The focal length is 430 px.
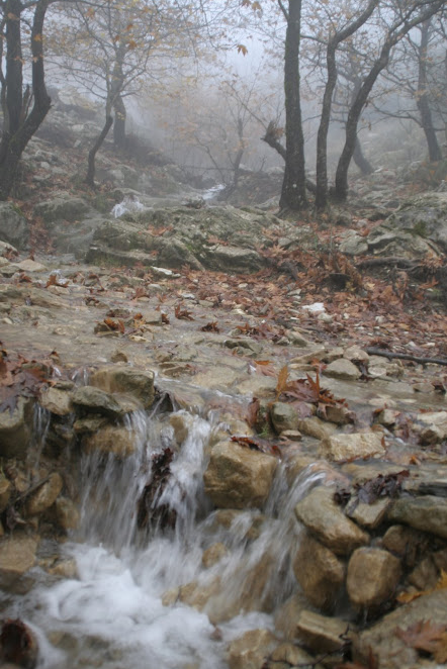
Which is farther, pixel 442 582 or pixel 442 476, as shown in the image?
pixel 442 476

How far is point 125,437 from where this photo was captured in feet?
10.0

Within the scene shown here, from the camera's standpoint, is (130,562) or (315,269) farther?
(315,269)

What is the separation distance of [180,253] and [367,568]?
7.77 m

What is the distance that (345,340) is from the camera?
5721 mm

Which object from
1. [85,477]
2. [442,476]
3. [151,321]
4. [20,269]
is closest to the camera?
[442,476]

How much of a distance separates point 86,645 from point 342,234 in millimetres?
9090

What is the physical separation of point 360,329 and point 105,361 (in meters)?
3.74

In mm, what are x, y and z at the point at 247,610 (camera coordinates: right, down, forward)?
(130, 1527, 2366)

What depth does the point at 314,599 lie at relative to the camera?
7.13 feet

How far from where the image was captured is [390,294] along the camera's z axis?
7.32 metres

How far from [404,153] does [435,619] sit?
1056 inches

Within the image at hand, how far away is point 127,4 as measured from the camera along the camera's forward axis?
38.5ft

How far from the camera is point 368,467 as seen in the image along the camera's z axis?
2703 mm

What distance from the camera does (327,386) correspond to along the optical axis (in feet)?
13.2

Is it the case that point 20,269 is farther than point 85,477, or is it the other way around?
point 20,269

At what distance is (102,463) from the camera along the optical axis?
3.03m

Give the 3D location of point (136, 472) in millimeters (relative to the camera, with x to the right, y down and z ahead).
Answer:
(-614, 968, 3012)

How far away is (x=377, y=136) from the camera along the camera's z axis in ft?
103

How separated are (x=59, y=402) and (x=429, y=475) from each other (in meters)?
2.46

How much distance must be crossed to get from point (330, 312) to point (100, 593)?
530cm

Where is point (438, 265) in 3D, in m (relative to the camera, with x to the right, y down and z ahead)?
(3.69, -1.19, 7.58)

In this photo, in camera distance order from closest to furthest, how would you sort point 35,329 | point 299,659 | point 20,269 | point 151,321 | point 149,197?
point 299,659 < point 35,329 < point 151,321 < point 20,269 < point 149,197
